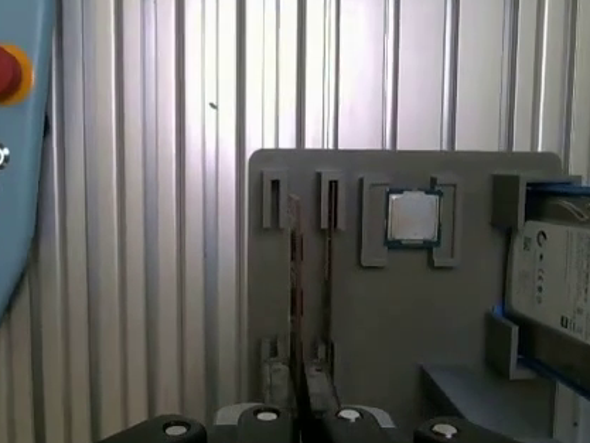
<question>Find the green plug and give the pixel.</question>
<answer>I can't answer that: there isn't a green plug in the photo.</answer>
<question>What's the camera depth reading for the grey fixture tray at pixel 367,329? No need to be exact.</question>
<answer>Approx. 15 inches.</answer>
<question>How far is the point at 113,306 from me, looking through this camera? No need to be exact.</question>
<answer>Approx. 15 inches.</answer>
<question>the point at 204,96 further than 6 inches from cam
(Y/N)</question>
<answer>Y.</answer>
